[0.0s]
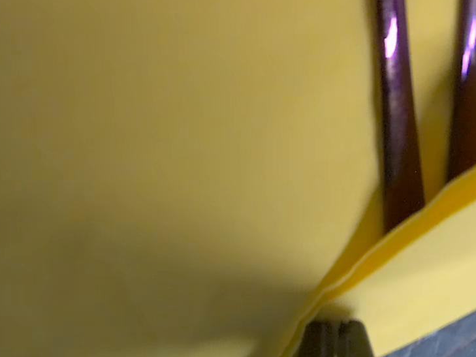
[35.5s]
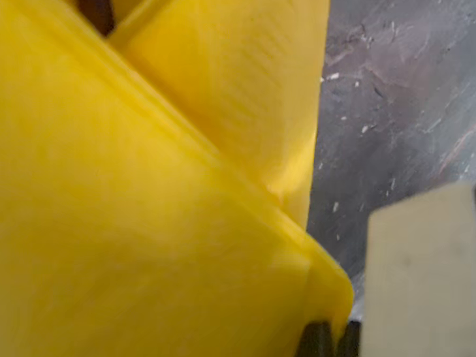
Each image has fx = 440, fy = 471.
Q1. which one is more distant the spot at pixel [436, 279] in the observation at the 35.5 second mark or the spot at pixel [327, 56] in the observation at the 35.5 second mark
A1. My answer is the spot at pixel [327, 56] in the observation at the 35.5 second mark.

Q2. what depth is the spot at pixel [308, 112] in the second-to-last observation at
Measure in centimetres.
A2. 6.9 cm, roughly.

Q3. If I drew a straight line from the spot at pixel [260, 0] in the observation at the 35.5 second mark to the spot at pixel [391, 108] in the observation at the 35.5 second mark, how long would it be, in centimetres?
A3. Roughly 7.3 cm.

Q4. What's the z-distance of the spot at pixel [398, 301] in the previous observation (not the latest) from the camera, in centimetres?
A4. Its depth is about 9.6 cm.

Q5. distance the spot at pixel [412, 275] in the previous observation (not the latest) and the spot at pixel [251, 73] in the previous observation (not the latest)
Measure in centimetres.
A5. 5.5 cm

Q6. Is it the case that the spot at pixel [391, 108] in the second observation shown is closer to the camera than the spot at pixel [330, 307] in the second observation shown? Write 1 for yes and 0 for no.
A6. 0

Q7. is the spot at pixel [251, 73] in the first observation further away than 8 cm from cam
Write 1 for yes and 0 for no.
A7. 0

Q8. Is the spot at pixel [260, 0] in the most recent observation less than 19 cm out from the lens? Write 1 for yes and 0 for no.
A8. 1

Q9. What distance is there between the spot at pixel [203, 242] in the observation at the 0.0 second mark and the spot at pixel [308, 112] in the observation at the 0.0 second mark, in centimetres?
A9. I'd say 2.6 cm.

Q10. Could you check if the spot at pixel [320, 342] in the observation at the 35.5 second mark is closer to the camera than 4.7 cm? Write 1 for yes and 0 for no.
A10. 0

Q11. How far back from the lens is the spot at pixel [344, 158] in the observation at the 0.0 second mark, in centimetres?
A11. Around 7.6 cm.

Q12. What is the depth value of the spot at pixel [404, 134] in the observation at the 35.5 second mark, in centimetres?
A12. Close to 14.7 cm.

